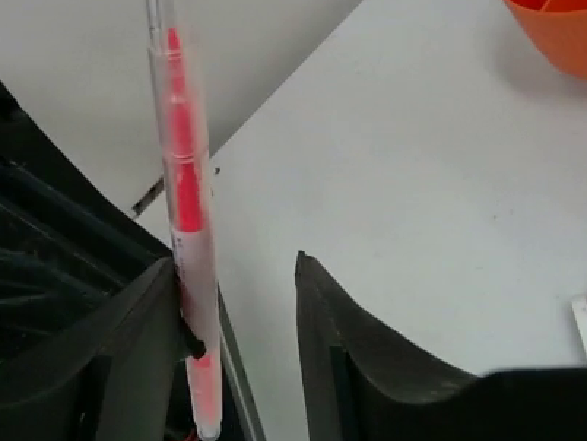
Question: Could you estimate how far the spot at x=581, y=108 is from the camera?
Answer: It's roughly 40.4 cm from the lens.

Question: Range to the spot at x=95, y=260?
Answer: Roughly 14.8 cm from the viewpoint.

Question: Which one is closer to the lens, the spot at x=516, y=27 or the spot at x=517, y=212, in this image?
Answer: The closer one is the spot at x=517, y=212.

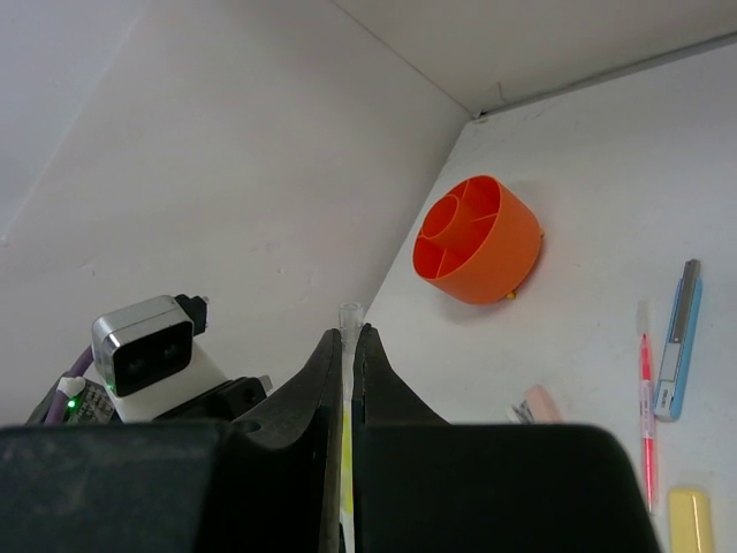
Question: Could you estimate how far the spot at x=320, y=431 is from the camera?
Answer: It's roughly 7.1 cm from the lens.

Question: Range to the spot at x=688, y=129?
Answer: Roughly 46.3 cm from the viewpoint.

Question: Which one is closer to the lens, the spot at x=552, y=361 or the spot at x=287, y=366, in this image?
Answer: The closer one is the spot at x=552, y=361.

